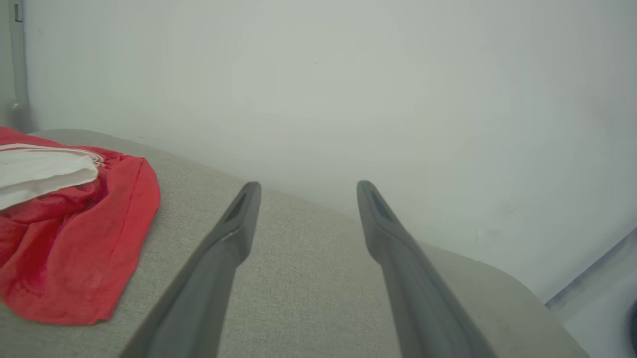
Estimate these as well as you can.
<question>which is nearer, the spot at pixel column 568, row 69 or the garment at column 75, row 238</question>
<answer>garment at column 75, row 238</answer>
